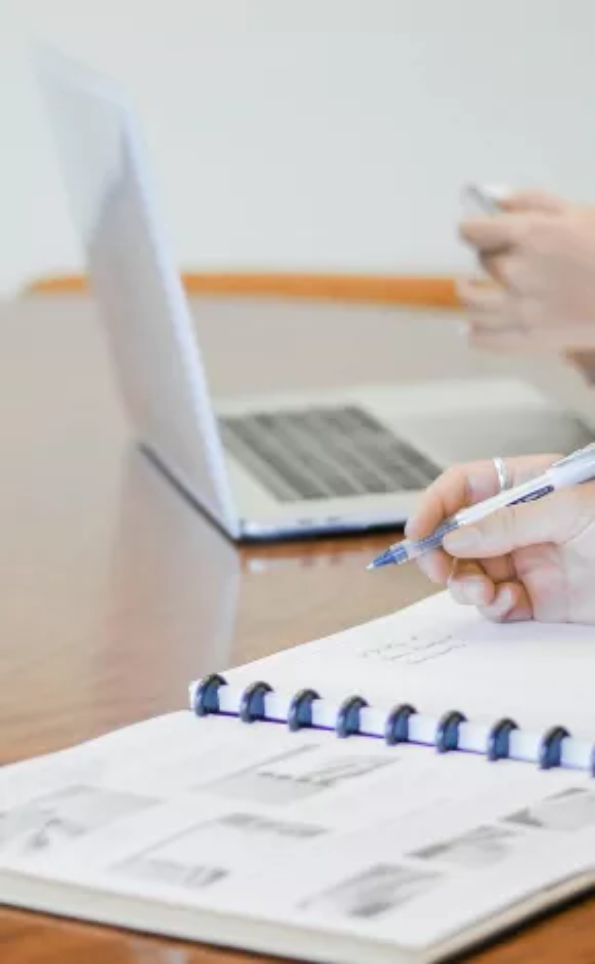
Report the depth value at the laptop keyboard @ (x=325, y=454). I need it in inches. Maybe 66.3 in.
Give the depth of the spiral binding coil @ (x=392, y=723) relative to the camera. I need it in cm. It's 118.2 cm away.
